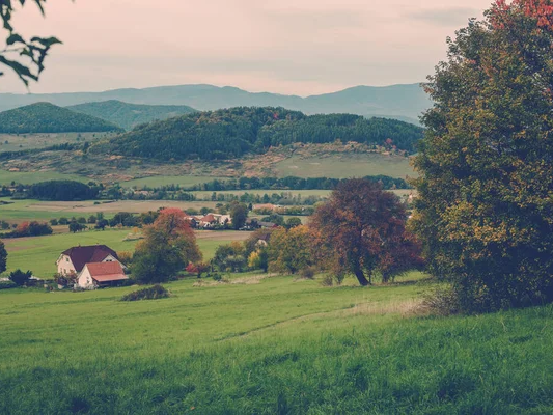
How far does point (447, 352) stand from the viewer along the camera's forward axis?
1210 cm

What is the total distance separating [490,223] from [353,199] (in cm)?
3316

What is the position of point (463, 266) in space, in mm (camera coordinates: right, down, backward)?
(7420, 2330, -20348)

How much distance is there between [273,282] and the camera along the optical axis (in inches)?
2533

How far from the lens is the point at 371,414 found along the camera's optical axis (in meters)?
9.31

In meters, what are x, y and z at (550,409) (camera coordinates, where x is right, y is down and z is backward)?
(4.73, 3.49, -8.81)

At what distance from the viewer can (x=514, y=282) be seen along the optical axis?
19.0 metres

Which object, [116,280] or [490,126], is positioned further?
[116,280]

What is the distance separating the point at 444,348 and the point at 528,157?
9.33 meters

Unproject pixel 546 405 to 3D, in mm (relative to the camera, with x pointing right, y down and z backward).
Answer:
(4836, 3544, -9147)

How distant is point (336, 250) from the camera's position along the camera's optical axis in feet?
166

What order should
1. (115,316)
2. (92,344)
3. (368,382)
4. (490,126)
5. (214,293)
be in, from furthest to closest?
(214,293), (115,316), (92,344), (490,126), (368,382)

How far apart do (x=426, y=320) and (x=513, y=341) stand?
568 centimetres

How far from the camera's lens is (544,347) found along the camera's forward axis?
1177 centimetres

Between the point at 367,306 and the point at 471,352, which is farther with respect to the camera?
the point at 367,306

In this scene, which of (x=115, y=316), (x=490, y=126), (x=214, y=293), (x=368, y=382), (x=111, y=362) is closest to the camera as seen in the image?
(x=368, y=382)

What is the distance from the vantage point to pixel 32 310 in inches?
1808

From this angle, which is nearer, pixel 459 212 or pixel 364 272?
pixel 459 212

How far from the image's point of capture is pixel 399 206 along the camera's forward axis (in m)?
52.3

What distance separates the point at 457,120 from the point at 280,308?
64.0 ft

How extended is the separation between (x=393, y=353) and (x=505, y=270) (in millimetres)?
8618

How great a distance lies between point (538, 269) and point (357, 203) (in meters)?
33.6

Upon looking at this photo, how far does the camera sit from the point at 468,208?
63.5 ft
